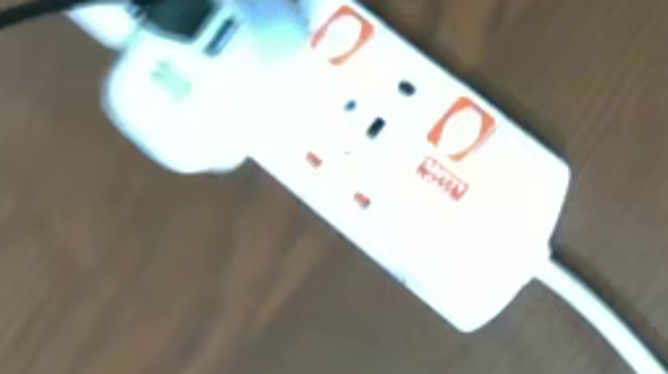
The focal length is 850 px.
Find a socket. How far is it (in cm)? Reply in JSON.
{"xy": [391, 147], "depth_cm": 29.0}
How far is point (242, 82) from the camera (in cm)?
27.5
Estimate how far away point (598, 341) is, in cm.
29.7
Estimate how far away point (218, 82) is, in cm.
27.4
